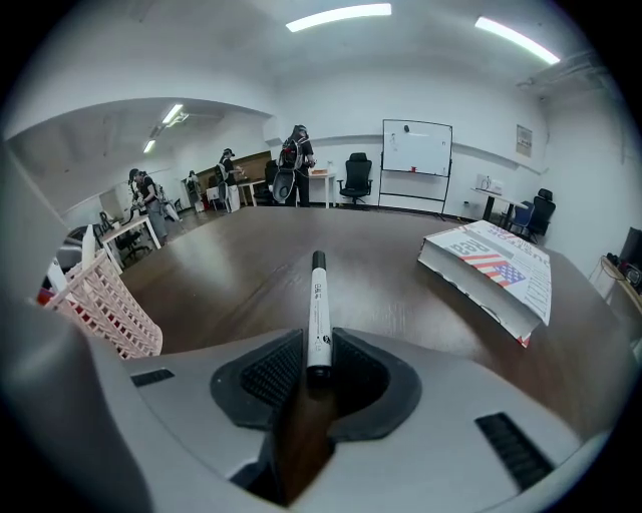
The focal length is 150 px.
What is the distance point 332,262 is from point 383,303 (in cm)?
8.7

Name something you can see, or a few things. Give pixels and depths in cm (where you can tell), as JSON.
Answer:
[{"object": "pen holder", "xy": [105, 307]}, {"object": "whiteboard", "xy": [415, 148], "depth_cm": 197.9}, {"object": "marker", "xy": [317, 307], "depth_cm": 13.0}]

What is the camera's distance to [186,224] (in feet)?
10.480

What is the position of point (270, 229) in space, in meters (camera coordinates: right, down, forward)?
(-0.107, -0.051, 0.315)

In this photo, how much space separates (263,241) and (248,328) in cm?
17.4

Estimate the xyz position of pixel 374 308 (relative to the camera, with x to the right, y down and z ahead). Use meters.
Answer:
(0.052, 0.052, 0.134)

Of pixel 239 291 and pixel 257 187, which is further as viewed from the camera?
pixel 257 187

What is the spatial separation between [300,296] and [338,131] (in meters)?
3.304

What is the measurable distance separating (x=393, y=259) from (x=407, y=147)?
2911mm

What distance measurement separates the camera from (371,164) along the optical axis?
2.563m

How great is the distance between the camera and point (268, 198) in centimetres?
318.9

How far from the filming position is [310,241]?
25.5cm

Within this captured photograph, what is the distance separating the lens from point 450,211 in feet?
7.858

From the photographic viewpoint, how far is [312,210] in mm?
416

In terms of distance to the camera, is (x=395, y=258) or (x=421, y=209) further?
(x=421, y=209)

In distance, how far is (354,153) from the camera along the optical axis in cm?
255.2

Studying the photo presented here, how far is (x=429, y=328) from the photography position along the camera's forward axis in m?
0.108

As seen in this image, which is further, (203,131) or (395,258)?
(203,131)
